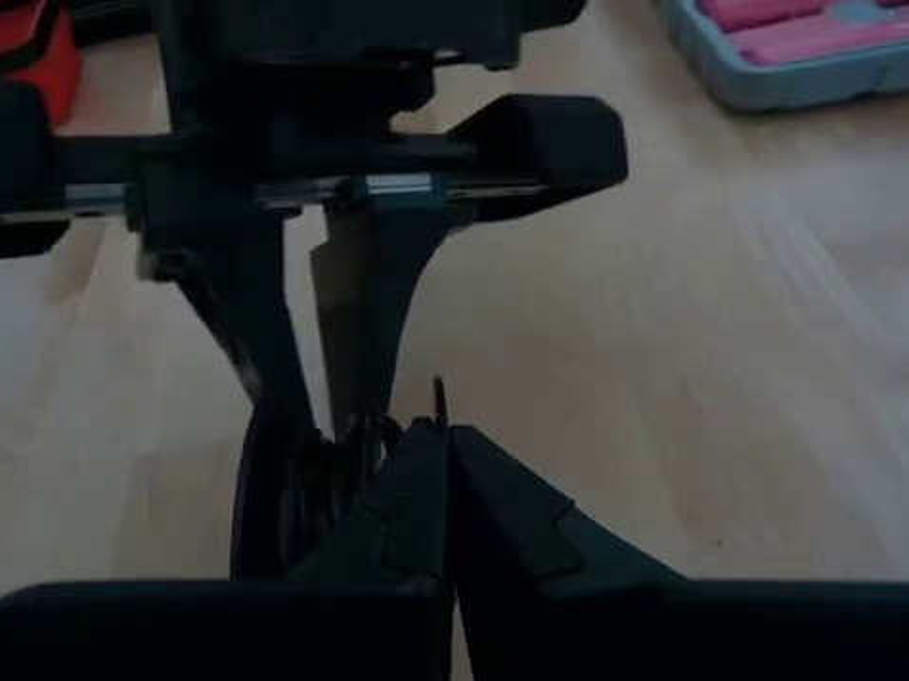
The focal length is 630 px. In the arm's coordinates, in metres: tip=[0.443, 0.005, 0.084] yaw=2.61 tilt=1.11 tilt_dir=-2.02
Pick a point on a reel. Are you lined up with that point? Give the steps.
Reel: at (274, 528)
Spot straight below the gripper: (475, 619)
Error right in the picture ≈ -0.043 m
Error up in the picture ≈ 0.007 m
Picture right, in the arm's axes = (cos(yaw), sin(yaw)) = (cos(2.61), sin(2.61)) = (-0.862, 0.507)
Picture up, in the arm's axes = (-sin(yaw), cos(yaw)) = (-0.507, -0.862)
Move = error right × picture right + error up × picture up = -0.043 × (-0.862, 0.507) + 0.007 × (-0.507, -0.862) = (0.034, -0.028) m
Goal = tip + move = (0.443, 0.005) + (0.034, -0.028) = (0.477, -0.023) m
Distance to move = √(0.034² + (-0.028)²) = 0.044 m
Lined up (within 0.02 m)? 0.044 ≥ 0.02, so no
